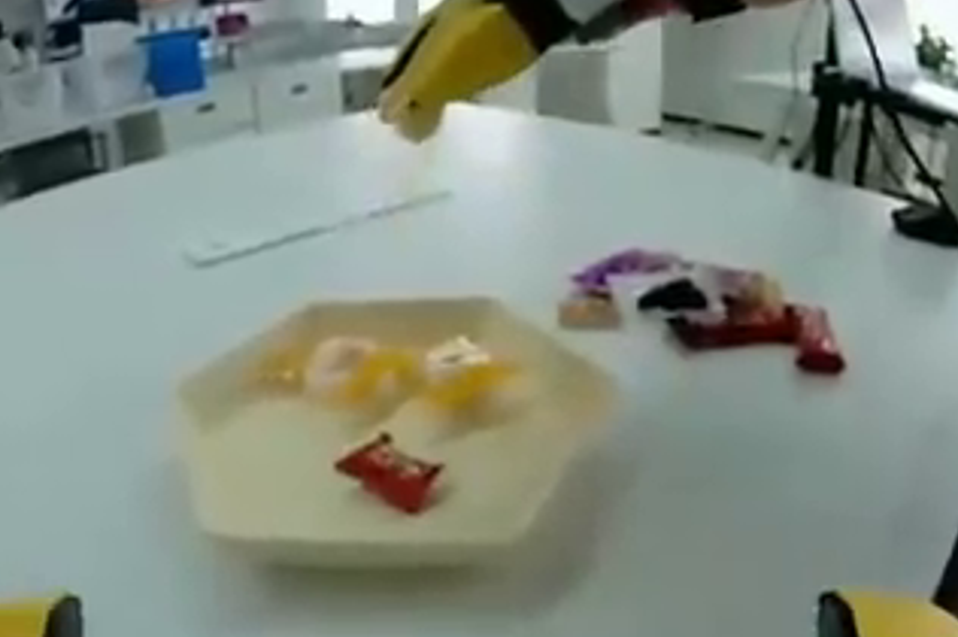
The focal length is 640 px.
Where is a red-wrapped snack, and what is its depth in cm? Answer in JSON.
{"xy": [380, 468], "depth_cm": 27.5}
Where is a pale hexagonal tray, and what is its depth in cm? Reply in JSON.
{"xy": [259, 447], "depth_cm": 31.1}
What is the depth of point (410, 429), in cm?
32.2
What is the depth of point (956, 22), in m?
2.565
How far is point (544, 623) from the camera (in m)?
0.220
